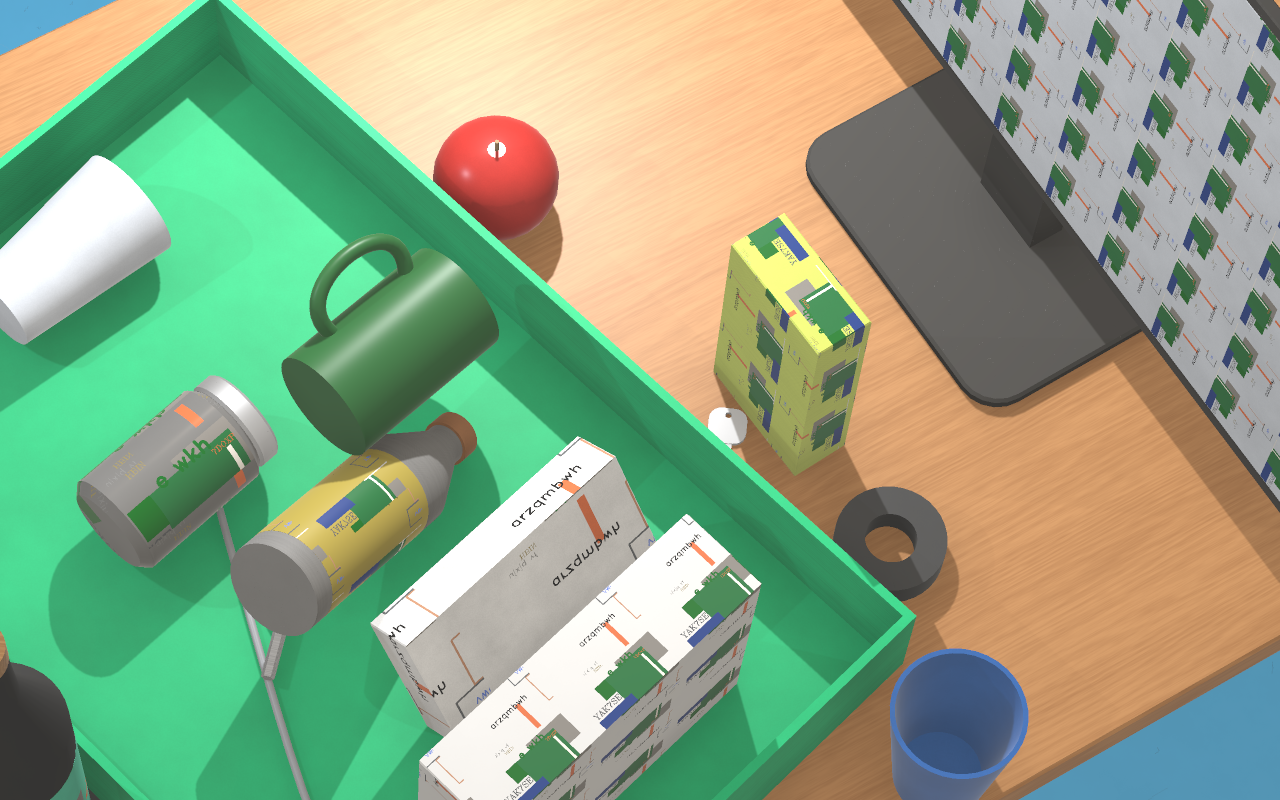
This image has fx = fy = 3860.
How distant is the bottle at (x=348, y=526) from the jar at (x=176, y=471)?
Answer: About 0.12 m.
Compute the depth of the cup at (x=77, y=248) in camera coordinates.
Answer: About 2.35 m.
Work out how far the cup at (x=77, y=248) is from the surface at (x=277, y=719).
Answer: About 0.31 m.
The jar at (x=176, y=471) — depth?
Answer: About 2.28 m.
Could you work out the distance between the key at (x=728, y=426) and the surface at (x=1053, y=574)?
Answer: About 0.22 m.
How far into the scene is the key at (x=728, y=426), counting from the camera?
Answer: About 2.39 m.
